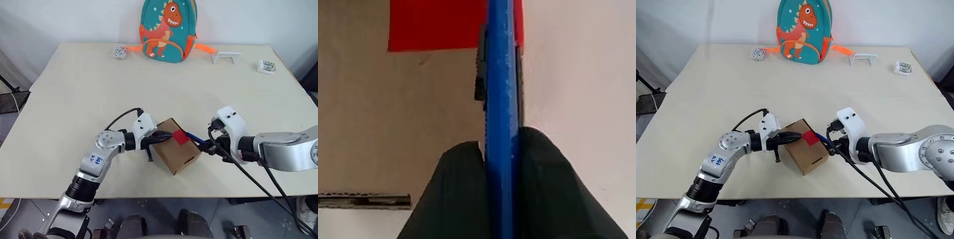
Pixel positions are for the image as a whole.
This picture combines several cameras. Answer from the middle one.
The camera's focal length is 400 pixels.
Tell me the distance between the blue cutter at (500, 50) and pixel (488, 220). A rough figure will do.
0.04m
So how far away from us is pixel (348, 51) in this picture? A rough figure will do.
0.12m
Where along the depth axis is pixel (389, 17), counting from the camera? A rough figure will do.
0.12m
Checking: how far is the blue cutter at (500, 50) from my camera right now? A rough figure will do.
0.09m
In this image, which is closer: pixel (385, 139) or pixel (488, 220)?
pixel (488, 220)
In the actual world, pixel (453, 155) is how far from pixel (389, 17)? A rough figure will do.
0.06m
